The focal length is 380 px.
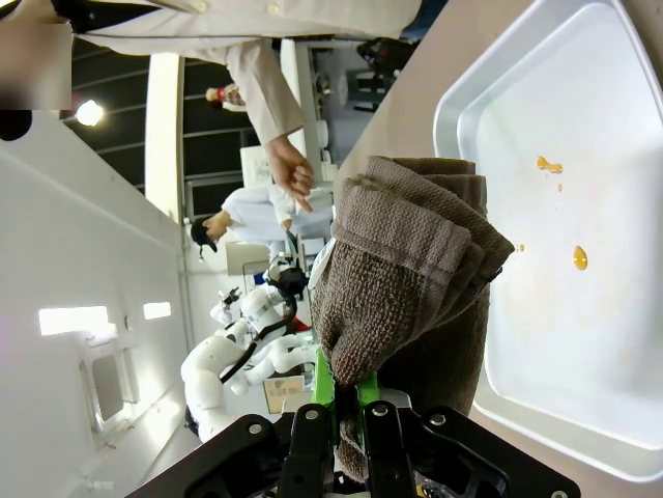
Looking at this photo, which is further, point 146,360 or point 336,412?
point 146,360

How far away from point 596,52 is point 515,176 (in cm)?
15.0

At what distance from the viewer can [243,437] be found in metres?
0.091

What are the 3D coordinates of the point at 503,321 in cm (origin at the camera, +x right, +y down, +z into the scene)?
(18.2, 6.8, 36.9)

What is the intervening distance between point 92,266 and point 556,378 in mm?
3422

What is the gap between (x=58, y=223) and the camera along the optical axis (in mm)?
2323

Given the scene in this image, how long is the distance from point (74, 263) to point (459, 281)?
3160mm

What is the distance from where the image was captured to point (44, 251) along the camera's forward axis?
6.848ft

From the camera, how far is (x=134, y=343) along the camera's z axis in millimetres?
3473

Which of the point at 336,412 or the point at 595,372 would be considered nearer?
the point at 336,412

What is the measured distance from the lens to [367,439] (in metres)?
0.091

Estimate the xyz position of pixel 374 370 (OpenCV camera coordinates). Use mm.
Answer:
(15, 39, 126)

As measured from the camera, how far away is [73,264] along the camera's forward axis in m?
2.488

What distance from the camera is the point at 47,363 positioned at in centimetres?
188.8

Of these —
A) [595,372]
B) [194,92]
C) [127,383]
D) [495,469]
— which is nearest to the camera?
[495,469]

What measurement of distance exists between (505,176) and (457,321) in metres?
0.257

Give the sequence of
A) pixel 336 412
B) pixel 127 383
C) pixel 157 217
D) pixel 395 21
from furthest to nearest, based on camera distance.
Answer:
1. pixel 157 217
2. pixel 127 383
3. pixel 395 21
4. pixel 336 412

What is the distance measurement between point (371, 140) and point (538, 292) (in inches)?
20.88

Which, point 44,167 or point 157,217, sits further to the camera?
point 157,217

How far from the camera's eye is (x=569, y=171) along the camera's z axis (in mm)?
255

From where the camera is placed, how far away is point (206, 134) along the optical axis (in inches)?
223.22

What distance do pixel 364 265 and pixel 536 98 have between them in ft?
0.879

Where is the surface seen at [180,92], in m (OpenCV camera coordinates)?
(-2.507, -2.721, 5.565)
